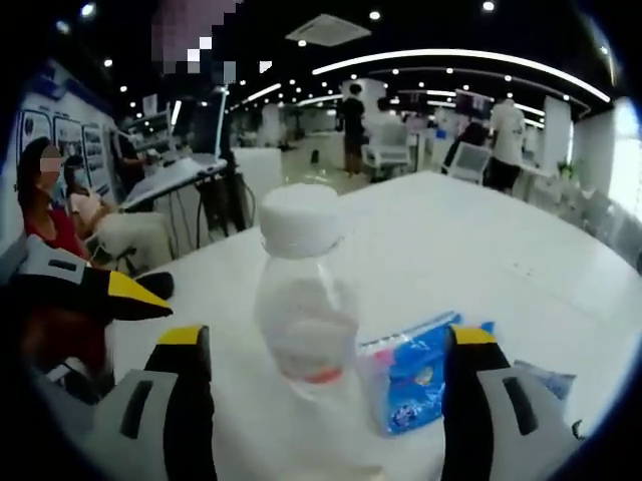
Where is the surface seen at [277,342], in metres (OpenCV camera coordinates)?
(-0.024, 0.053, 0.096)

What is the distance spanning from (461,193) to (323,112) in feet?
16.045

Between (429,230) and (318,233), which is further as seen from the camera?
(429,230)

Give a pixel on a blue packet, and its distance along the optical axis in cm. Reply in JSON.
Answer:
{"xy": [416, 375], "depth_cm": 13.6}

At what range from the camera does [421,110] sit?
2583mm

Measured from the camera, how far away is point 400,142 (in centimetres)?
253.6

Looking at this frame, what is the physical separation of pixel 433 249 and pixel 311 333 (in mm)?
324

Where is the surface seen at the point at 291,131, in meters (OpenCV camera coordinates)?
(-0.826, -2.556, 4.717)

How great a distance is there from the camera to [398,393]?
12.8 cm

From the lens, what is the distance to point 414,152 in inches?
121.46

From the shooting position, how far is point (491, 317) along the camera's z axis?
0.199m

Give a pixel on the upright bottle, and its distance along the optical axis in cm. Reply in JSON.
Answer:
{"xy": [304, 301], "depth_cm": 8.6}

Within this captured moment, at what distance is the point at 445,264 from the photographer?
305mm

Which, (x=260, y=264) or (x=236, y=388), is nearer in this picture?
(x=236, y=388)

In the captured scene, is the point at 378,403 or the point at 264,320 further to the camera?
the point at 378,403

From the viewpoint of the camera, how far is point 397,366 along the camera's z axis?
135 millimetres

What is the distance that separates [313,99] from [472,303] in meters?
5.369

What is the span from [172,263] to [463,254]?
548 millimetres

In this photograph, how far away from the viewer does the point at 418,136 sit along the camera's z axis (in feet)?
9.452
